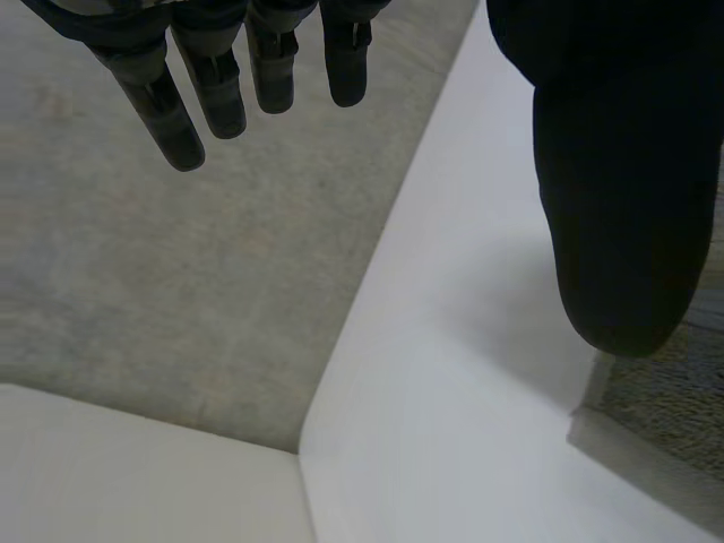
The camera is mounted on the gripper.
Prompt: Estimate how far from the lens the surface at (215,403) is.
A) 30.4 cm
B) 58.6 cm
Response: B) 58.6 cm

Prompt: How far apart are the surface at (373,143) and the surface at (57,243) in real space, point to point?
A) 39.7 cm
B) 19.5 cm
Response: A) 39.7 cm

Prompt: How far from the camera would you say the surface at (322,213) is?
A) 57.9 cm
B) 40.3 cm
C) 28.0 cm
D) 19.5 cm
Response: A) 57.9 cm

